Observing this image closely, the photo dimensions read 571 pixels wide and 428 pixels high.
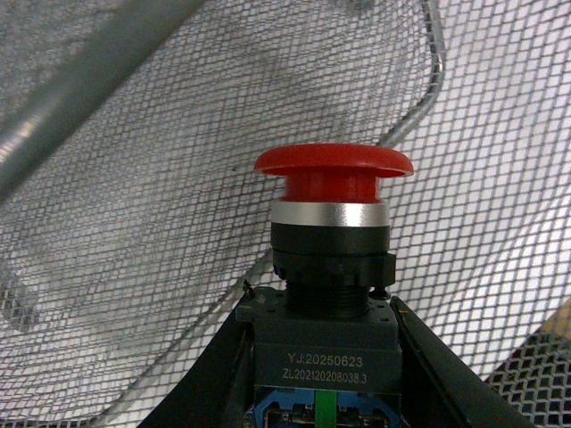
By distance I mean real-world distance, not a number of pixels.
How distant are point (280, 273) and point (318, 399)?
28 millimetres

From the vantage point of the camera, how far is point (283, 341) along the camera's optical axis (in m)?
0.077

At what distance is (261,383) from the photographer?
77 mm

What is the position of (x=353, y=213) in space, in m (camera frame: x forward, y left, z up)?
(0.078, -0.015, 0.001)

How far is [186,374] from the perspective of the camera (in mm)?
69

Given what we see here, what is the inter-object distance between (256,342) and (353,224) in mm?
34

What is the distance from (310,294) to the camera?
0.262ft

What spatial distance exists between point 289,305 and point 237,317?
0.041 ft

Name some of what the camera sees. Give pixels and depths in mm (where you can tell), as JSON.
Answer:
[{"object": "button", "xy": [333, 182], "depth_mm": 79}, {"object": "mesh", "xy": [135, 178]}]

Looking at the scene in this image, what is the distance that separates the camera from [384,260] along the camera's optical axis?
0.264ft

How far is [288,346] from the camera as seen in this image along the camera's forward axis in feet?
0.251

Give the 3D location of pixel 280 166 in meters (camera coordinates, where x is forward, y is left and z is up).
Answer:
(0.080, 0.001, 0.012)

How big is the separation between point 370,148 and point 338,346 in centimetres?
4.3

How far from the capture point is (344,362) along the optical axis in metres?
0.075

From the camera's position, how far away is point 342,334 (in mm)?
76
